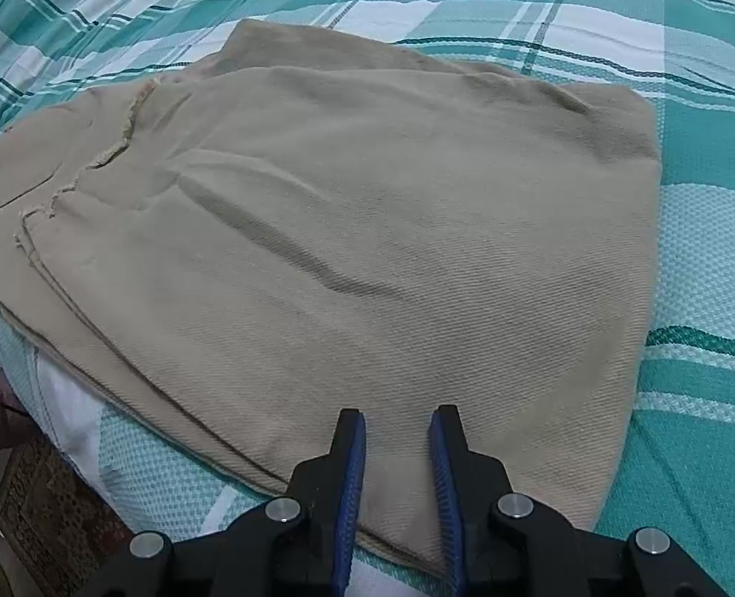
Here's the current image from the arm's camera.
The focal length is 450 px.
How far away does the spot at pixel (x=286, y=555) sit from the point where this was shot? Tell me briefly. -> The depth of the spot at pixel (x=286, y=555) is 7.1 centimeters.
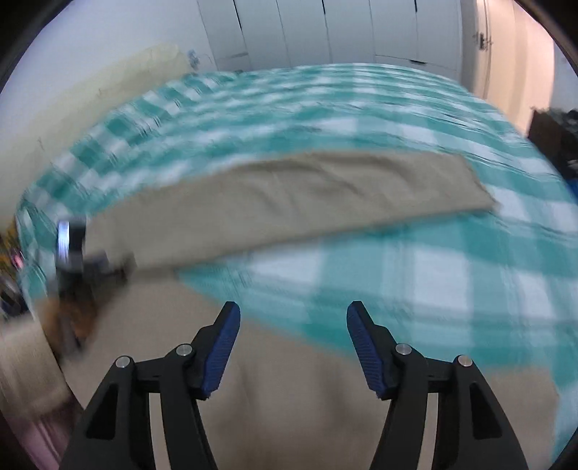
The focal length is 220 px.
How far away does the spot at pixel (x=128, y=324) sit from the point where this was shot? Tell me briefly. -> The depth of the spot at pixel (x=128, y=324) is 22.7 centimeters.
